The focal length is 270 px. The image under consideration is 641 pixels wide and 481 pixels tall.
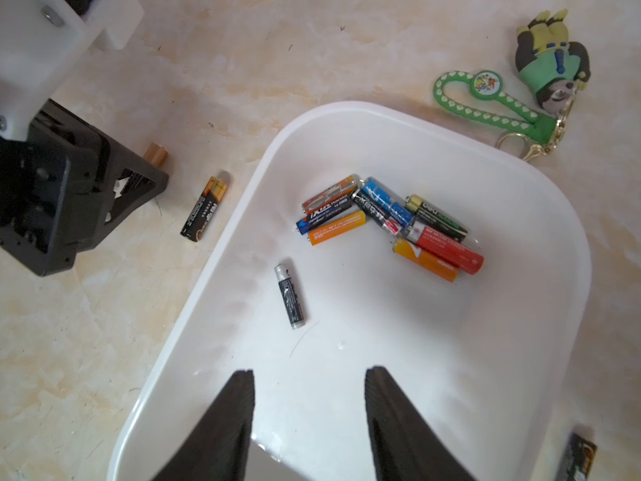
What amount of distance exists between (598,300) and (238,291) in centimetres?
23.4

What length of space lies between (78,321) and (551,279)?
320mm

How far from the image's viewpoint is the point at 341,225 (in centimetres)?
19.7

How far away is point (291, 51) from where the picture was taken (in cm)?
23.9

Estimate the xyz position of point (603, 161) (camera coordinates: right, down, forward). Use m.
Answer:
(0.200, -0.053, 0.201)

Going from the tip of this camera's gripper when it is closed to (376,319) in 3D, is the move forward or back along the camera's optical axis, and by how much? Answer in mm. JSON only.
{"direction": "forward", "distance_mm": 95}

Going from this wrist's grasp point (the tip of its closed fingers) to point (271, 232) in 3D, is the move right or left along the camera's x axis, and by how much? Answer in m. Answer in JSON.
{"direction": "left", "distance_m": 0.031}

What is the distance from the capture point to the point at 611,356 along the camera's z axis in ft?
0.58

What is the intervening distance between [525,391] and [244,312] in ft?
0.54

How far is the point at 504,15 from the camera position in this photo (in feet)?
0.75

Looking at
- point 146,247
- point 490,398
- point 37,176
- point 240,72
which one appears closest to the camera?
point 37,176

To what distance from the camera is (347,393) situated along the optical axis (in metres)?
0.18

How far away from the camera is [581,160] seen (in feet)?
0.67

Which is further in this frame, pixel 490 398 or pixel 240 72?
pixel 240 72

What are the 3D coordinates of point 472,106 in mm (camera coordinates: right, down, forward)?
(119, -98, 217)

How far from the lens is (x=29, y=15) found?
102mm

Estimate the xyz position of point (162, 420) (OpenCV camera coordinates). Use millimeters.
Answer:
(-91, 96, 150)

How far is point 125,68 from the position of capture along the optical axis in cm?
25.0

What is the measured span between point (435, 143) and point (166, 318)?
0.713 feet

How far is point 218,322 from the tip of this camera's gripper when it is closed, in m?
0.09

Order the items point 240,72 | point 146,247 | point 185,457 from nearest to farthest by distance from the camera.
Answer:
point 185,457 < point 146,247 < point 240,72

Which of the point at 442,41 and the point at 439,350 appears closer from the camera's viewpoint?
the point at 439,350

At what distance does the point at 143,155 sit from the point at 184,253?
3.76 inches

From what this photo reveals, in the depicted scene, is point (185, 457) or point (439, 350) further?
point (439, 350)

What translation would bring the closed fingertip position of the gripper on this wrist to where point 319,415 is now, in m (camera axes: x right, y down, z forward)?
(0.003, 0.060, 0.087)

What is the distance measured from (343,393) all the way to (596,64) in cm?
29.7

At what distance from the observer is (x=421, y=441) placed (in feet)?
0.22
